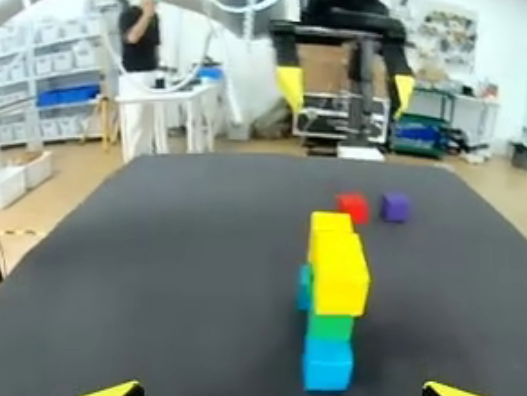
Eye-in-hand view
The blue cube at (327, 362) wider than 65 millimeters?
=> no
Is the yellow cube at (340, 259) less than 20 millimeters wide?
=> no
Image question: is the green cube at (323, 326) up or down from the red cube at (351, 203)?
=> down
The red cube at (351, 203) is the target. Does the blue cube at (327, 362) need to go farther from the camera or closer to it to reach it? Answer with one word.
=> farther
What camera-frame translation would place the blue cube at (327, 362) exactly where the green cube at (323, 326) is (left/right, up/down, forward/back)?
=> 2 millimeters to the left / 23 millimeters up / 9 millimeters forward
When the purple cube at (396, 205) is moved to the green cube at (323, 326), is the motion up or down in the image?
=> down
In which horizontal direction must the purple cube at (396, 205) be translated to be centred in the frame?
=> left
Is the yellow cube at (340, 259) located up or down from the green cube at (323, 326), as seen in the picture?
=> up
